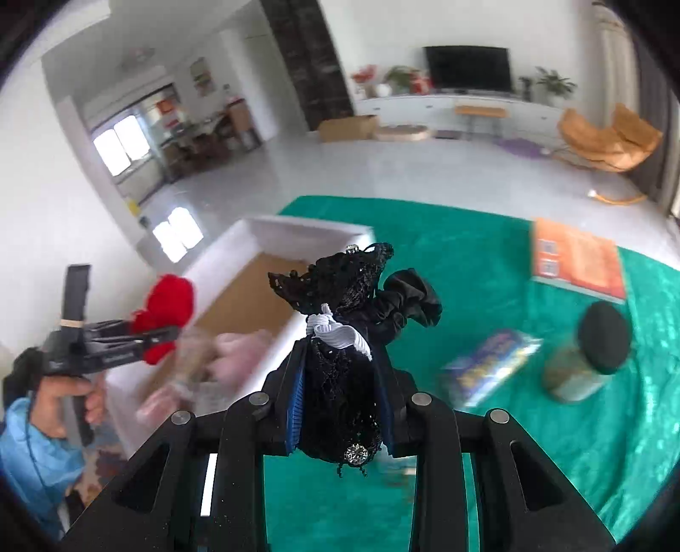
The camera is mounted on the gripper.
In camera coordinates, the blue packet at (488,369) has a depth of 9.4 inches.
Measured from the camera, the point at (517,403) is 9.6 inches away.
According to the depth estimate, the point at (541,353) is 10.7 inches from the camera.
